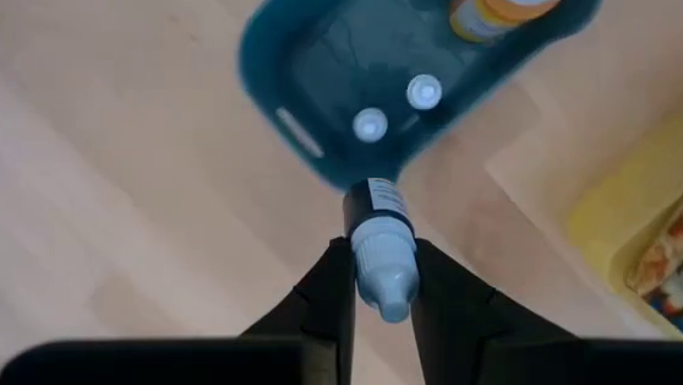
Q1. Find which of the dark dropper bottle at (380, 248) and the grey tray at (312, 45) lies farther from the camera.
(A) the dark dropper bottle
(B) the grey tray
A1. B

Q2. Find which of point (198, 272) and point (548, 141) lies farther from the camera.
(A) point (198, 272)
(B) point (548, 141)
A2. A

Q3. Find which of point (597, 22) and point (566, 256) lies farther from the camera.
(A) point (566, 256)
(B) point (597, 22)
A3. A

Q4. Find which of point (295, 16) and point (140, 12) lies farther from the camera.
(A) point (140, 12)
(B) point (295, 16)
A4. A

